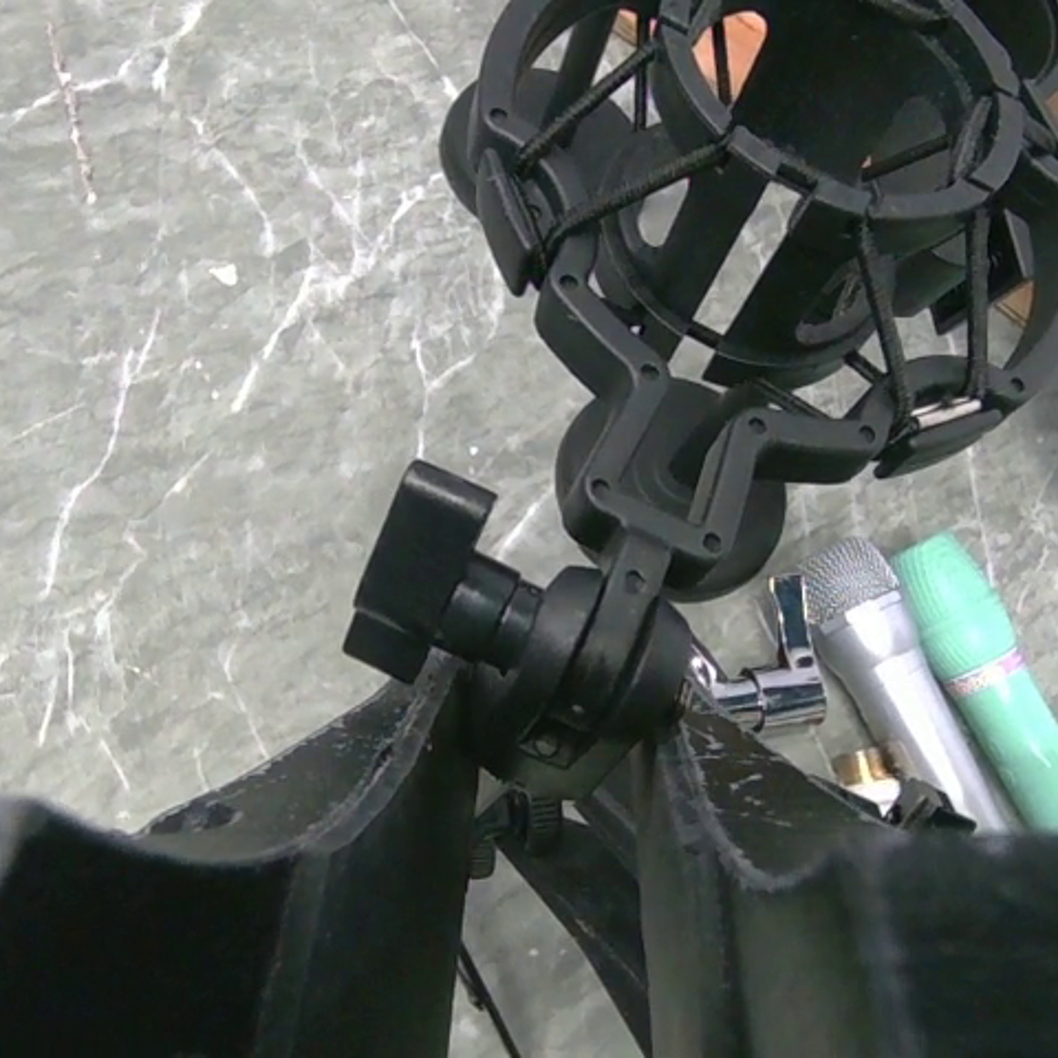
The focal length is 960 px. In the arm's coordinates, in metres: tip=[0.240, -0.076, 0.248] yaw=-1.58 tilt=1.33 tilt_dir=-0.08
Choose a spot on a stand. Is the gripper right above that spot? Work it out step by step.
Stand: pixel (607, 642)
Spot straight below the gripper: (562, 646)
Gap right in the image ≈ -0.001 m
Gap up in the image ≈ -0.008 m
Image right, in the arm's axes = (cos(yaw), sin(yaw)) = (cos(-1.58), sin(-1.58)) = (-0.009, -1.000)
Image up, in the arm's axes = (-sin(yaw), cos(yaw)) = (1.000, -0.009)
Move = gap right · image right + gap up · image up = -0.001 · (-0.009, -1.000) + (-0.008) · (1.000, -0.009) = (-0.008, 0.001) m
Goal = tip + move = (0.240, -0.076) + (-0.008, 0.001) = (0.232, -0.075) m
Distance to move = √((-0.008)² + 0.001²) = 0.008 m
Lined up (within 0.02 m)? 0.008 < 0.02, so yes
